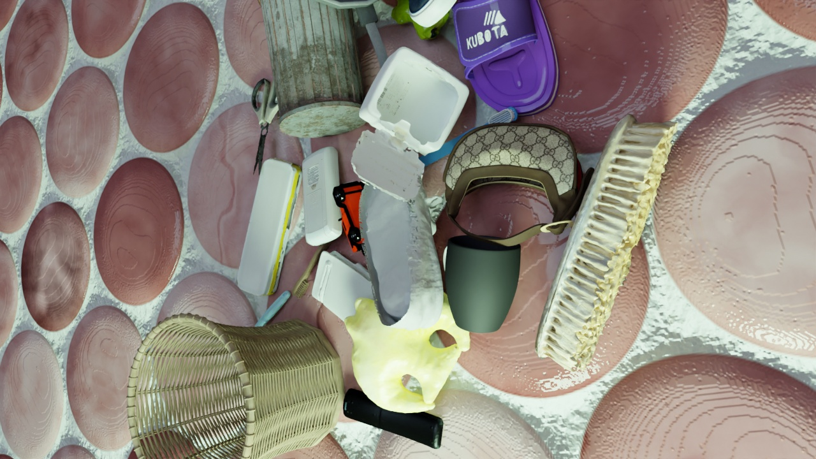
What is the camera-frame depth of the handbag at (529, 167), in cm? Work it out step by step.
Opposite edges: (443, 178), (591, 178)
Real size across the view ≈ 16.5 cm
Size in the image = 591 - 443 = 148 px
Focal length ≈ 580 px
Depth = focal length * real size / size in the image = 580 * 16.5 / 148 = 64.7 cm
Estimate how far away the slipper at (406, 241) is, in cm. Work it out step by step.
Opposite edges: (376, 186), (403, 328)
Real size across the view ≈ 17.7 cm
Size in the image = sqrt((403 - 376)^2 + (328 - 186)^2) = 145 px
Depth = focal length * real size / size in the image = 580 * 17.7 / 145 = 70.8 cm
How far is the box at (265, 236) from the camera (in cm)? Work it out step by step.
Opposite edges: (286, 161), (255, 295)
Real size across the view ≈ 20.9 cm
Size in the image = sqrt((286 - 255)^2 + (295 - 161)^2) = 138 px
Depth = focal length * real size / size in the image = 580 * 20.9 / 138 = 87.8 cm
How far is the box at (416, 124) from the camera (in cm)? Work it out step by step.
Opposite edges: (434, 63), (368, 185)
Real size across the view ≈ 16.6 cm
Size in the image = sqrt((434 - 368)^2 + (185 - 63)^2) = 139 px
Depth = focal length * real size / size in the image = 580 * 16.6 / 139 = 69.3 cm
